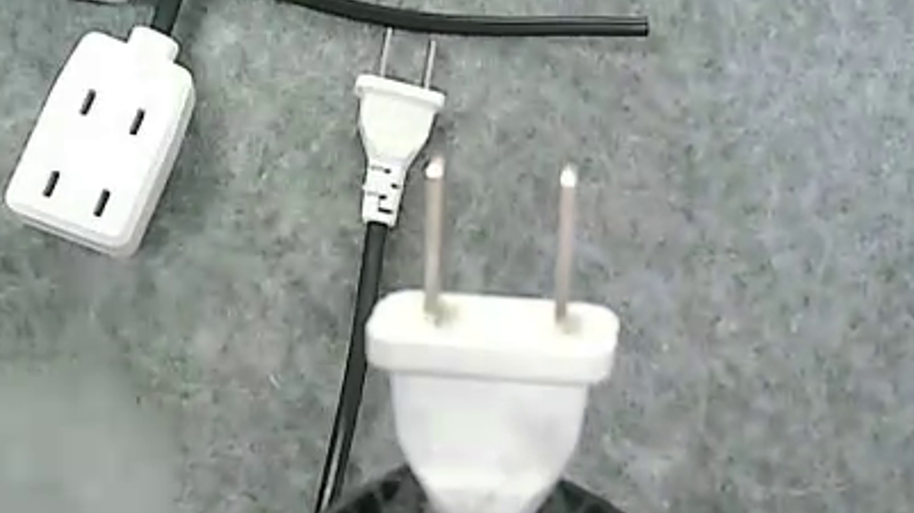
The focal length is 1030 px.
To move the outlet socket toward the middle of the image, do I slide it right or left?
right
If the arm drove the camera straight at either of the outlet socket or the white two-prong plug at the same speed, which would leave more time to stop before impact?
the outlet socket
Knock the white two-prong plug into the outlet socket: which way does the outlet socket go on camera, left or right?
left
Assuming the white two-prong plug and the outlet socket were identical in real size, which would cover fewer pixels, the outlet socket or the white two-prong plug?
the outlet socket
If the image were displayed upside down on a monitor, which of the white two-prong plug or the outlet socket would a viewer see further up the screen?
the white two-prong plug
